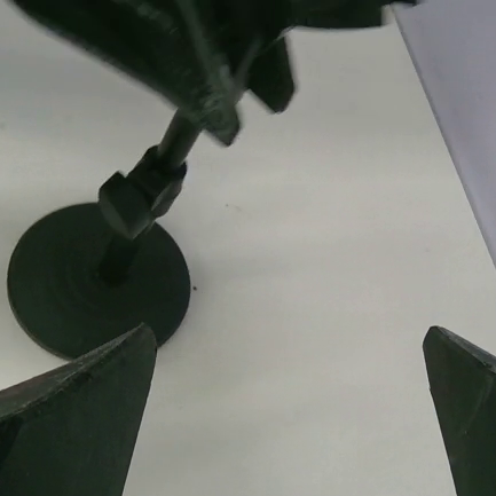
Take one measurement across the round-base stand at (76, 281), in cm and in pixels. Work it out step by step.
Actual size ≈ 11.3 cm
Edges: (9, 292), (186, 264)
Apparent size = sqrt((186 - 9)^2 + (292 - 264)^2) = 179 px
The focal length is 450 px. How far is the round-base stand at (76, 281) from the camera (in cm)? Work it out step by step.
Depth = focal length * actual size / apparent size = 450 * 11.3 / 179 = 28.4 cm
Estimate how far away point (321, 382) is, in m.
0.369
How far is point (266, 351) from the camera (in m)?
0.353
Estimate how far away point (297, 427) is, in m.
0.344
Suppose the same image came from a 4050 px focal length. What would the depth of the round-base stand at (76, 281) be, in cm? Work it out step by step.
Depth = focal length * actual size / apparent size = 4050 * 11.3 / 179 = 255.7 cm
